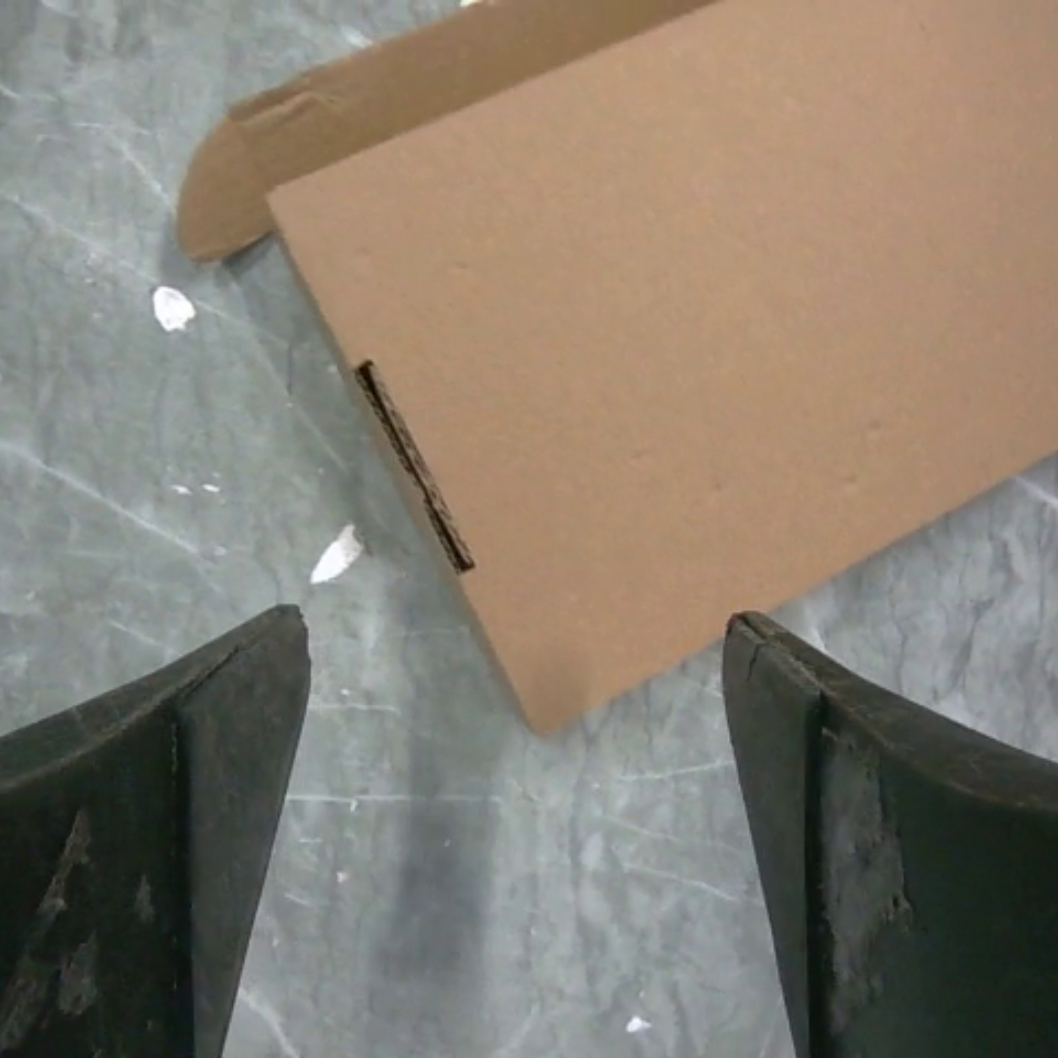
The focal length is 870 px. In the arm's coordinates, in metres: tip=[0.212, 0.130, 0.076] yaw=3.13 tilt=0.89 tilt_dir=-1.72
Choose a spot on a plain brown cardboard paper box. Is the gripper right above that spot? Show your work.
Plain brown cardboard paper box: pixel (715, 298)
Spot straight below the gripper: (503, 599)
Gap right in the picture ~ 0.047 m
Gap up in the picture ~ 0.068 m
Picture right, in the arm's axes = (cos(yaw), sin(yaw)) = (cos(3.13), sin(3.13)) = (-1.000, 0.012)
Picture up, in the arm's axes = (-sin(yaw), cos(yaw)) = (-0.012, -1.000)
Move = gap right * picture right + gap up * picture up = 0.047 * (-1.000, 0.012) + 0.068 * (-0.012, -1.000) = (-0.048, -0.067) m
New position = tip + move = (0.212, 0.130) + (-0.048, -0.067) = (0.164, 0.063) m
Length of the move = sqrt((-0.048)**2 + (-0.067)**2) = 0.082 m
Lined up (within 0.02 m)? 0.082 >= 0.02, so no
